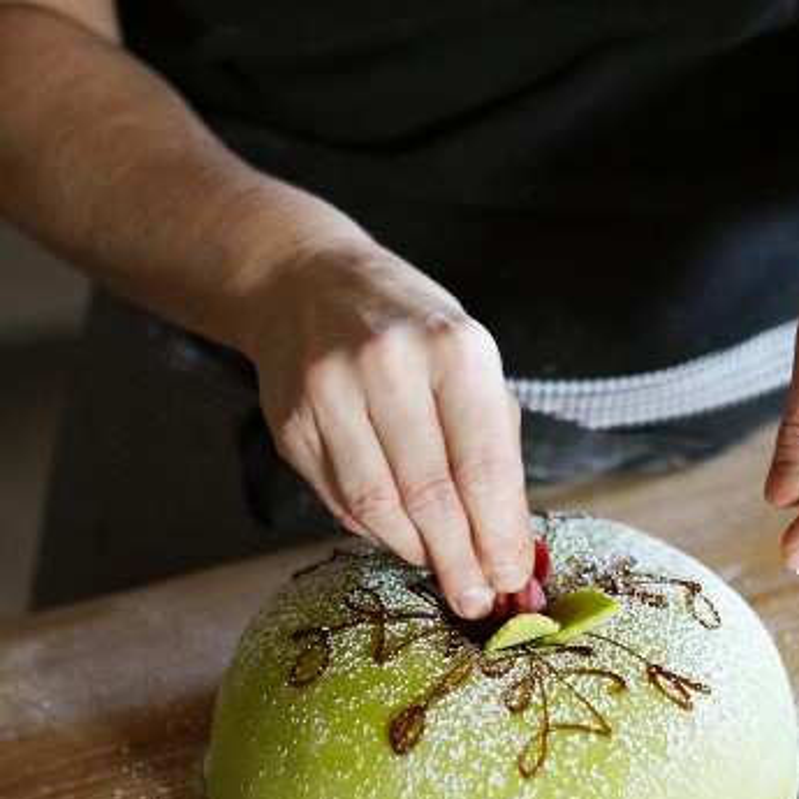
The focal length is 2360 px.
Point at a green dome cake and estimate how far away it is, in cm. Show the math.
Pixel: (503, 756)
Endpoints: (207, 774), (795, 737)
Apparent size = √((795 - 207)² + (774 - 737)²) = 589 px
True size ≈ 22.0 cm
Depth = focal length · true size / apparent size = 2360 · 22.0 / 589 = 88.1 cm
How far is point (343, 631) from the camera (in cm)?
91.4
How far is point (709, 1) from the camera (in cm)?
107.4
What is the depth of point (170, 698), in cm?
102.1
